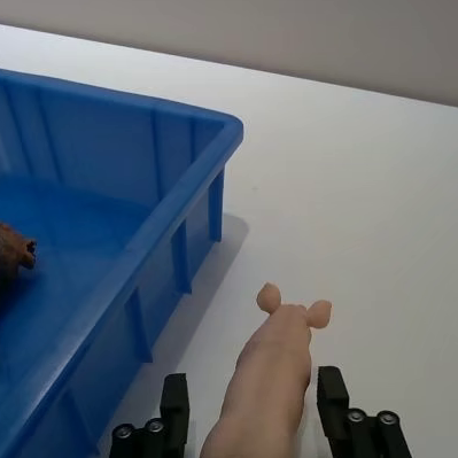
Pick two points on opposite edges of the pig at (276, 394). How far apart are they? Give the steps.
Real span ≈ 2.7 cm
Edge pixels: (229, 383), (304, 402)
Apparent span = √((304 - 229)² + (402 - 383)²) = 77 px
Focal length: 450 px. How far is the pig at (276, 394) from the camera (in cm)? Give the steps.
Depth = focal length · real span / apparent span = 450 · 2.7 / 77 = 15.8 cm
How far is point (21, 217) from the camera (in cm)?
28.3
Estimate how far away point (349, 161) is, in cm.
36.4
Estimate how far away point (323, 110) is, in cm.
42.7
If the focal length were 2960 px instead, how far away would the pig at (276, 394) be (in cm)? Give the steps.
Depth = focal length · real span / apparent span = 2960 · 2.7 / 77 = 103.8 cm
